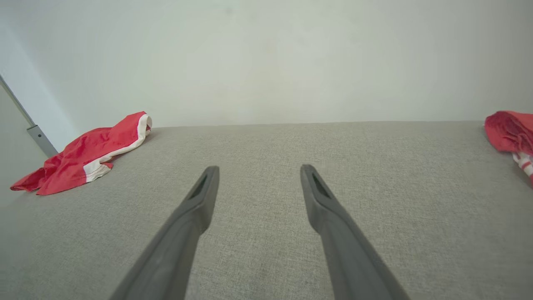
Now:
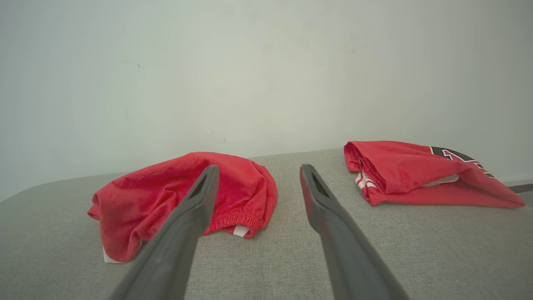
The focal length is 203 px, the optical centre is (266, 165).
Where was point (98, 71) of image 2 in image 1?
[190, 18]
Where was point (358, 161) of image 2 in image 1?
[517, 138]
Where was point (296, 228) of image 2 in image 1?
[438, 211]
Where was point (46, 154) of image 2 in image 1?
[140, 103]
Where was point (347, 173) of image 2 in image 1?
[495, 152]
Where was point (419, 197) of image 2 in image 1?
out of view
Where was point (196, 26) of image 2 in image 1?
out of view
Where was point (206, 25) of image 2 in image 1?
out of view
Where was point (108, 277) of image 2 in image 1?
[214, 225]
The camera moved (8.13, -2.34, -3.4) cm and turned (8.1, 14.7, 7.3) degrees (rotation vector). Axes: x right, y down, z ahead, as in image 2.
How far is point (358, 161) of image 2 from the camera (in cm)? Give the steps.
Match in image 1: (517, 138)
Lens distortion: too large to triangulate
Depth ≈ 34.4 cm
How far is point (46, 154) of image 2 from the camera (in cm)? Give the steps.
Match in image 1: (140, 103)
Lens distortion: too large to triangulate
Depth ≈ 64.8 cm
